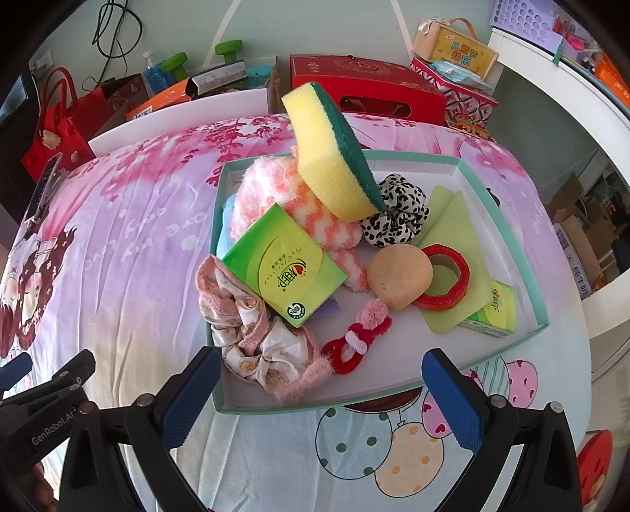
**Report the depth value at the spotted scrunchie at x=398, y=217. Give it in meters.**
about 0.182 meters

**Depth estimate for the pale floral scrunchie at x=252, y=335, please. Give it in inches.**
about 5.6 inches

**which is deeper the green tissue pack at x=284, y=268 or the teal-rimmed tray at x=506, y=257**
the teal-rimmed tray

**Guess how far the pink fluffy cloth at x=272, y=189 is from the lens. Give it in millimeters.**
about 145 millimeters

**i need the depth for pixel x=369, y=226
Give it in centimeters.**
about 18.2 centimeters

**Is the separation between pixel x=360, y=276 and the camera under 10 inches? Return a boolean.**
true

